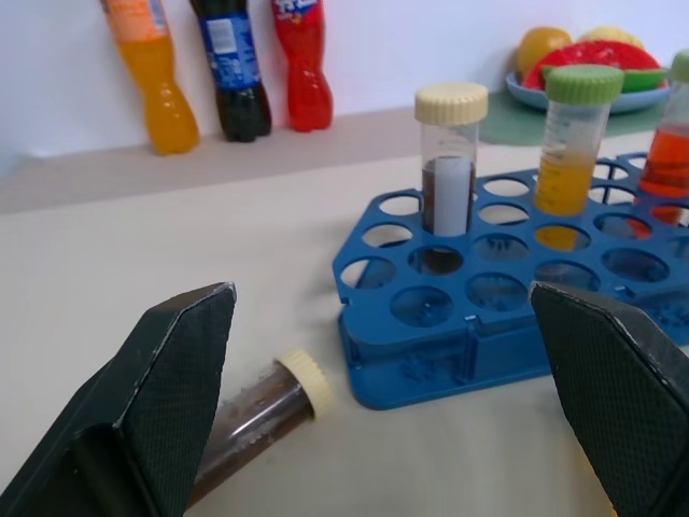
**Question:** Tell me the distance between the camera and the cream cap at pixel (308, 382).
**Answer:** The cream cap at pixel (308, 382) is at a depth of 18.2 centimetres.

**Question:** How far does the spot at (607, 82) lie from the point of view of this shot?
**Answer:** The range from the camera to the spot at (607, 82) is 20.1 centimetres.

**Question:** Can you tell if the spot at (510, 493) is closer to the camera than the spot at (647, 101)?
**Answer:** Yes.

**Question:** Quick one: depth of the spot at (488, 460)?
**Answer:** The spot at (488, 460) appears at a camera distance of 17.6 centimetres.

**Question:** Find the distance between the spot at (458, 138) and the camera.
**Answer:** The picture puts the spot at (458, 138) at a depth of 20.3 centimetres.

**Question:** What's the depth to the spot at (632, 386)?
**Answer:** From where the picture was taken, the spot at (632, 386) is about 6.7 centimetres away.

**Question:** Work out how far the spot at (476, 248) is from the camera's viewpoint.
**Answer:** The picture puts the spot at (476, 248) at a depth of 23.7 centimetres.

